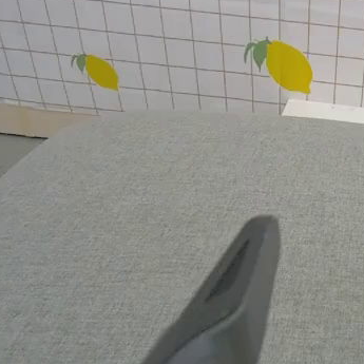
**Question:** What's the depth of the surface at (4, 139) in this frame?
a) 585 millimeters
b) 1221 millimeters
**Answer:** b)

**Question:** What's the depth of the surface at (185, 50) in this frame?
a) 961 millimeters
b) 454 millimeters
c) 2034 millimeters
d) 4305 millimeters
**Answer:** a)

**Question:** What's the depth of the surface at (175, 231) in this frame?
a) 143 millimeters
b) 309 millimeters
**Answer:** b)

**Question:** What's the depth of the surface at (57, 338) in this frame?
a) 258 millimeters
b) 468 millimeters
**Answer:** a)

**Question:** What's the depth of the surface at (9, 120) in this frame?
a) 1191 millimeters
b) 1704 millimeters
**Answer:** a)

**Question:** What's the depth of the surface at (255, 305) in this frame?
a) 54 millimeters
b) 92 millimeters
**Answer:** b)

